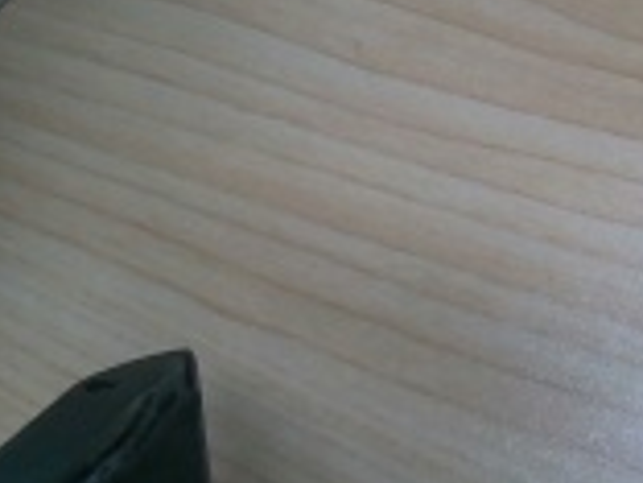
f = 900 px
Query: Less than 4 centimetres from the camera: is that where pixel (467, 361) is?
Result: no
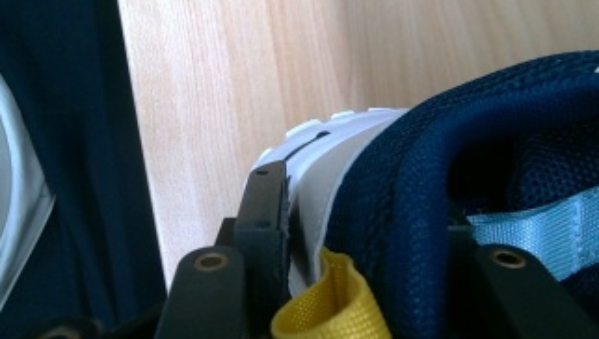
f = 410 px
Query: Less than 50 centimetres from the camera: is that where pixel (419, 84) is?
Result: yes
